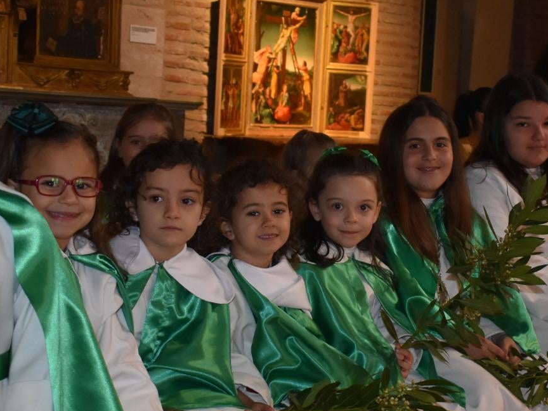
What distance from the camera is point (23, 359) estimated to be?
2540 millimetres

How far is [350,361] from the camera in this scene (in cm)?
372

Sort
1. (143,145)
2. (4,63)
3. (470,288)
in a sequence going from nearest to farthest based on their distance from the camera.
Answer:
1. (470,288)
2. (143,145)
3. (4,63)

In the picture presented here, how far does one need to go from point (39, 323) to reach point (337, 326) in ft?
4.82

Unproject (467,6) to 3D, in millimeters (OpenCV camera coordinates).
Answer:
(2298, -2356, 13713)

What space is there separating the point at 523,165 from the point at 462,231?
1.74ft

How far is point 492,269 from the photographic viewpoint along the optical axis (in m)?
3.44

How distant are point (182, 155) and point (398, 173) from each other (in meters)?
1.20

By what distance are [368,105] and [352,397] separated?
839cm

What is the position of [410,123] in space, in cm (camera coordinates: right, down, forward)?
(51, -31, 435)

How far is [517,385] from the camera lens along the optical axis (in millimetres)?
4045

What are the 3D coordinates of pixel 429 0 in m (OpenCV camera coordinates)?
(1.72, -2.26, 12.84)

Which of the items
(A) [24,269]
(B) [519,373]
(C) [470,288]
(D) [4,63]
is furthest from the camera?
(D) [4,63]

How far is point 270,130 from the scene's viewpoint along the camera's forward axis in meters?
10.9

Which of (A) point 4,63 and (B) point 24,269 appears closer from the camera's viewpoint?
(B) point 24,269

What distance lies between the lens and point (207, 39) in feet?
35.4

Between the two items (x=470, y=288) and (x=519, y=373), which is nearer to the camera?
(x=470, y=288)

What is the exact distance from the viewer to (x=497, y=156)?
473cm

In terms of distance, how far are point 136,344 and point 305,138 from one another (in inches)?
80.0

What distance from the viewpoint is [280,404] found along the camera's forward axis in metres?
3.58

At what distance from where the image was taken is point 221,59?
10439mm

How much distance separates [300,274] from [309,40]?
737 cm

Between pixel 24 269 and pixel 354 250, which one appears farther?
pixel 354 250
